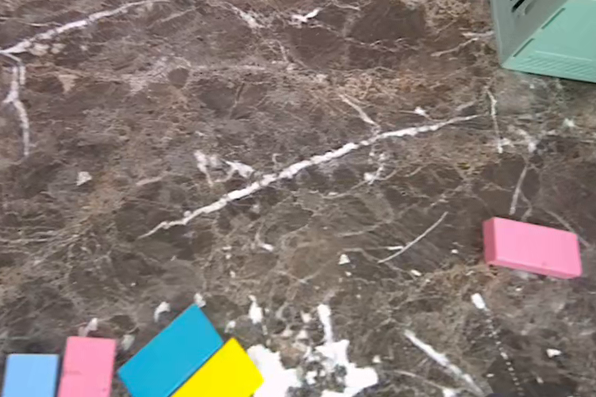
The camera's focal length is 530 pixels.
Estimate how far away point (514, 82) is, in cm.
44.4
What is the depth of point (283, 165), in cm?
39.6
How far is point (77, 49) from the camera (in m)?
0.420
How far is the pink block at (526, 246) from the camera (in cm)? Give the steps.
Physical size ~ 6.7 cm
Opposite edges: (484, 238), (579, 257)
Apparent size = sqrt((579 - 484)**2 + (257 - 238)**2) = 97 px
Depth = focal length * physical size / apparent size = 530 * 6.7 / 97 = 36.6 cm
